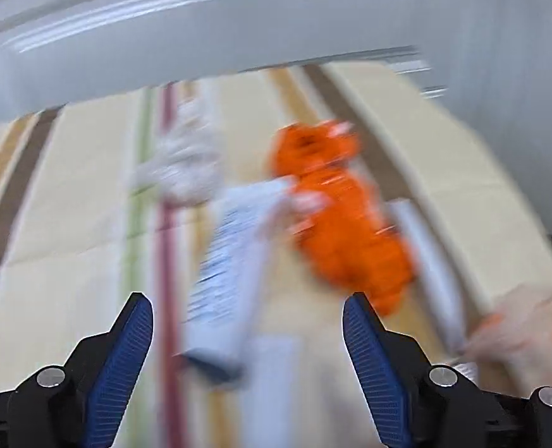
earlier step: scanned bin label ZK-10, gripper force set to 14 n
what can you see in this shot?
crumpled wrapper-like items, pale narrow objects, a cloth and two black gripper fingers
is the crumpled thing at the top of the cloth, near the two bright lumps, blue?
no, the bright crumpled thing there is orange.
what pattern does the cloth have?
coloured stripes on cream
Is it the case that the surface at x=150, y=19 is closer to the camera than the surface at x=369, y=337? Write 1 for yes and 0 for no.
0
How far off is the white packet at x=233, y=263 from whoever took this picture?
It's about 0.180 m away.
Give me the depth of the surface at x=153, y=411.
It's roughly 0.159 m from the lens.
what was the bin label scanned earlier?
ZK-10
